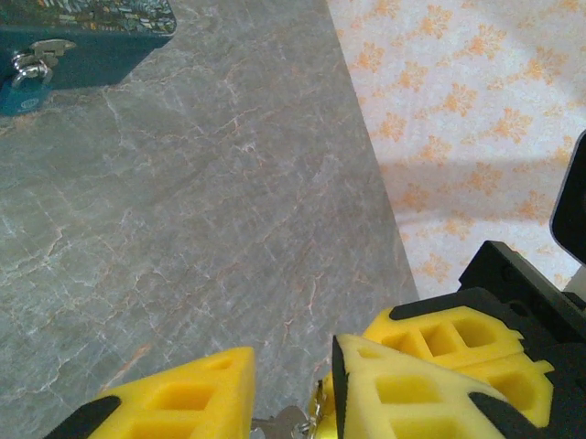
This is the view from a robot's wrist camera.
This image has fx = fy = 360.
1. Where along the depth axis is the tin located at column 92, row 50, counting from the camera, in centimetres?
about 20.9 cm
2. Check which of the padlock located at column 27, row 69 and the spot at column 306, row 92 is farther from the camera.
the spot at column 306, row 92
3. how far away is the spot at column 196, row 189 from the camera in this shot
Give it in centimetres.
about 31.9 cm
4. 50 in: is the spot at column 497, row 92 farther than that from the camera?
no
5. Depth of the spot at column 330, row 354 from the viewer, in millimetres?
about 417 mm
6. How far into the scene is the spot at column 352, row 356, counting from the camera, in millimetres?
about 79 mm
